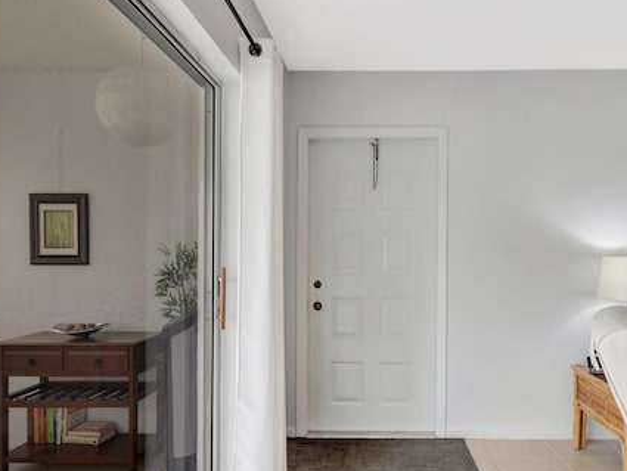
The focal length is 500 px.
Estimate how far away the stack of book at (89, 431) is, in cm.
132.0
